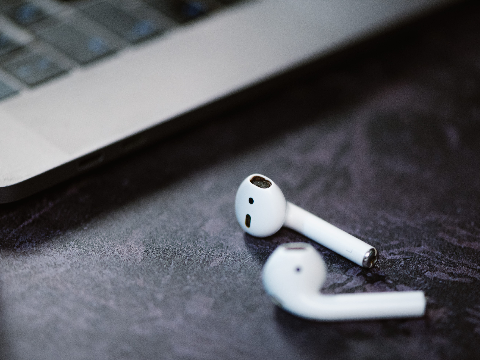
Question: How much jaw opening does the white wireless earbud seen at (306, 282) require in metres? Answer in JSON.
Answer: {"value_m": 0.015}

Question: If you stretched a string from the dark laptop key seen at (77, 43) straight to the white wireless earbud seen at (306, 282), how long would it be in metres? Answer in JSON.
Answer: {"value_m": 0.127}

Question: Please estimate the real-world length of the white wireless earbud seen at (306, 282), taking its longest visible dimension. I need it in metres. Answer in JSON.
Answer: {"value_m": 0.040}

Question: How far does the camera sit from the white wireless earbud seen at (306, 282) in metres? Answer in JSON.
Answer: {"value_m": 0.189}

Question: I'd like to know the width of the earbud stem seen at (359, 305). I need it in metres. Answer in JSON.
Answer: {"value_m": 0.006}

